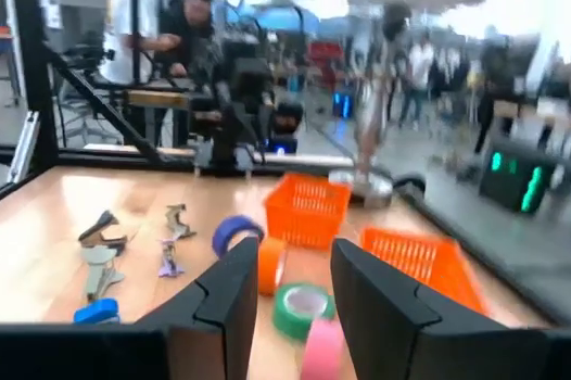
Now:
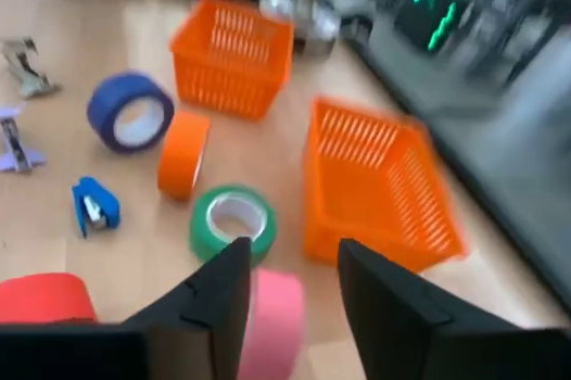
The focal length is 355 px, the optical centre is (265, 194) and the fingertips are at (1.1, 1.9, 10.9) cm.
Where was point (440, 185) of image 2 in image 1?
[477, 289]
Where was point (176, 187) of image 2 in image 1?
[265, 285]
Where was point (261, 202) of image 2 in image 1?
[323, 292]
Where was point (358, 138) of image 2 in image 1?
[405, 256]
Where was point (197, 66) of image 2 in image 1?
[281, 215]
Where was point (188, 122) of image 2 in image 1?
[272, 242]
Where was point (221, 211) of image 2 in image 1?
[296, 298]
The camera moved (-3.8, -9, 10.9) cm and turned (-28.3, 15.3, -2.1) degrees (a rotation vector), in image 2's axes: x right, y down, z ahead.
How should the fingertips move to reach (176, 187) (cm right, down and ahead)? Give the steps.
Match in image 1: (265, 285)
Lens distortion: small
Without the rotation = (265, 285) rotated by (28.3, -15.3, 2.1) degrees = (166, 103)
Disparity in y = 103 - 187 = -84 px
Pixels from centre = 103 - 194 = -91 px
Depth = (focal length * move down - pixels from centre * move ahead) / disparity = (355 * (-9) - (-91) * 10.9) / (-84) = (-3195 - (-991.9)) / (-84) = -2203.1 / (-84) = 26.2 cm
Right of the camera = (x - centre x) * depth / focal length = (176 - 265) * 26.2 / 355 = -6.6 cm
Down from the camera = (y - centre y) * depth / focal length = (187 - 194) * 26.2 / 355 = -0.5 cm
From the fingertips = (right, down, depth) - fingertips = (-6.6, -0.5, 26.2) - (1.1, 1.9, 10.9) = (-7.7, -2.4, 15.3) cm
Between the fingers? no
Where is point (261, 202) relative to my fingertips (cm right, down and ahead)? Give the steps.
Match in image 1: (323, 292)
Lens distortion: small
Without the rotation = (323, 292) rotated by (28.3, -15.3, 2.1) degrees = (225, 112)
Disparity in y = 112 - 202 = -90 px
Pixels from centre = 112 - 194 = -82 px
Depth = (focal length * move down - pixels from centre * move ahead) / disparity = (355 * (-9) - (-82) * 10.9) / (-90) = (-3195 - (-893.8)) / (-90) = -2301.2 / (-90) = 25.6 cm
Right of the camera = (x - centre x) * depth / focal length = (261 - 265) * 25.6 / 355 = -0.3 cm
Down from the camera = (y - centre y) * depth / focal length = (202 - 194) * 25.6 / 355 = 0.6 cm
From the fingertips = (right, down, depth) - fingertips = (-0.3, 0.6, 25.6) - (1.1, 1.9, 10.9) = (-1.4, -1.3, 14.7) cm
Between the fingers? no
